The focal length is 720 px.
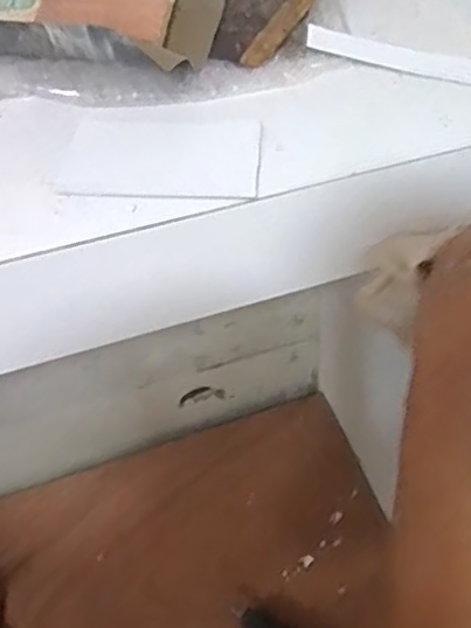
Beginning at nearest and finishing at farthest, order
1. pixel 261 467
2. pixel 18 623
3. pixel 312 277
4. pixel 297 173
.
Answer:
pixel 297 173, pixel 312 277, pixel 18 623, pixel 261 467

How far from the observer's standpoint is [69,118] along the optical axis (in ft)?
1.21

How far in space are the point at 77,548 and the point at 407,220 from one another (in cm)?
81.8

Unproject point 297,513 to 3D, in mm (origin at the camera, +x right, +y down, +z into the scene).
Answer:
(88, 278, 1015)

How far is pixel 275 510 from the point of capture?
1021 millimetres

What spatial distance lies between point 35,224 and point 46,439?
0.80m

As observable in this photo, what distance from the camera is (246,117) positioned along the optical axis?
0.36 meters

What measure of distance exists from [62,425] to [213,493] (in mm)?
237

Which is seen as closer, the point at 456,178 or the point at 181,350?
the point at 456,178

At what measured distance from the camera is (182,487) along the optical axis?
3.498 ft

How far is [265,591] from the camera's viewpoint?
956 millimetres

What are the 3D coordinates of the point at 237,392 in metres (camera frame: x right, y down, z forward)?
(0.005, 0.124, 1.141)

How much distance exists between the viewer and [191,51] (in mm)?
387

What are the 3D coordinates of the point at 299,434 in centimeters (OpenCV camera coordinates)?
(9.9, 18.5, 110.6)

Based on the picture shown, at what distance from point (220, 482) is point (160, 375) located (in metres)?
0.18

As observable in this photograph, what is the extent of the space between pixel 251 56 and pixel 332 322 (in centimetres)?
66.2

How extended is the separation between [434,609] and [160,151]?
250 mm

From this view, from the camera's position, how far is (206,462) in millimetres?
1084

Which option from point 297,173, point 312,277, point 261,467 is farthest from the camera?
point 261,467

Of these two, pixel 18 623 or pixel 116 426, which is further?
pixel 116 426

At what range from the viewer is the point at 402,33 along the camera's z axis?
1.361 feet

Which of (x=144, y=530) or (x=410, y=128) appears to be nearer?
(x=410, y=128)

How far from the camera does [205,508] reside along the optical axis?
103.9cm
